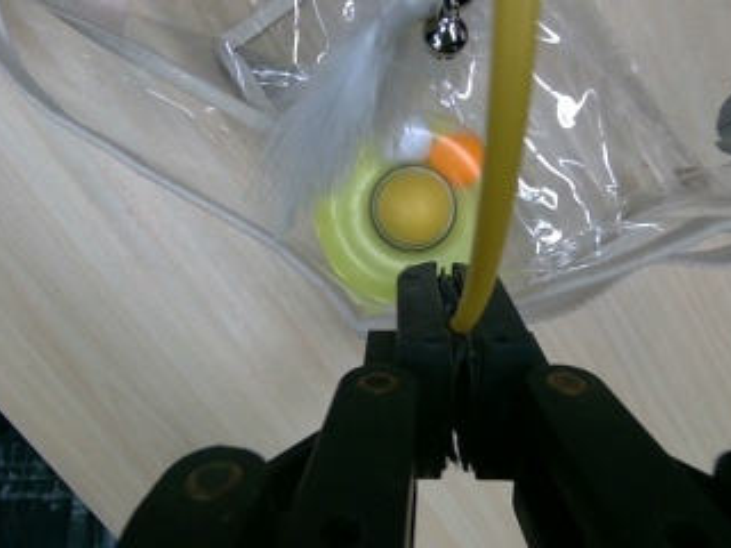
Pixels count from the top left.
Point (681,425) lies at roughly 35 cm from the camera.
The camera is separated from the small silver bell at (444,33) by 28 cm.
A straight line from the small silver bell at (444,33) to point (266,300) would be 19 cm long.
The distance between the lens and point (266,300) is 33 cm.
Point (423,389) sits 8 cm from the camera.
